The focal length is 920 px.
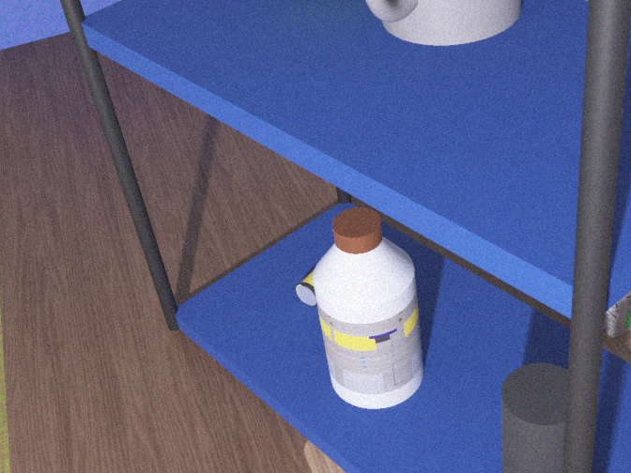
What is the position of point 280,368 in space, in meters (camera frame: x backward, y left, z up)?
(-0.665, 0.026, -0.096)

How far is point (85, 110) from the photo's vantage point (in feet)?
3.410

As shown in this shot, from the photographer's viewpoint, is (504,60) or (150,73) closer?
(504,60)

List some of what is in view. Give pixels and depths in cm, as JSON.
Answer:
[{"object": "cylinder", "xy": [533, 419], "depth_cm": 50.3}, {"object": "bottle", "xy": [368, 313], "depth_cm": 56.8}]

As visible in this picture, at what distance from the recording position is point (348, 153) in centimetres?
41.6

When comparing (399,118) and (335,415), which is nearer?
(399,118)

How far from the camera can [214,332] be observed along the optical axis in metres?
0.703

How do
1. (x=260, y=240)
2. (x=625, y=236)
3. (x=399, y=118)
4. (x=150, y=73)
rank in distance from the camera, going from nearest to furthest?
(x=625, y=236)
(x=399, y=118)
(x=150, y=73)
(x=260, y=240)

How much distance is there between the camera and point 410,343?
60.1 centimetres

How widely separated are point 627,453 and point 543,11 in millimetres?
276

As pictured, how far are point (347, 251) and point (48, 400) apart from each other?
286 millimetres

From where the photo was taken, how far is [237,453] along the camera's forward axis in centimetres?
63.3

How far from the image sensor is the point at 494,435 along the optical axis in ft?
1.947

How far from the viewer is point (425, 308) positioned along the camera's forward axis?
693mm

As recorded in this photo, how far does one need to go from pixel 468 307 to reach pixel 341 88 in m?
0.278

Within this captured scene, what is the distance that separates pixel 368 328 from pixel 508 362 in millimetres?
124

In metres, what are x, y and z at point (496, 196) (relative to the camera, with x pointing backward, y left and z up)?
(-0.377, -0.074, 0.016)

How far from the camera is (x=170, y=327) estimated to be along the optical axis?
73.3cm
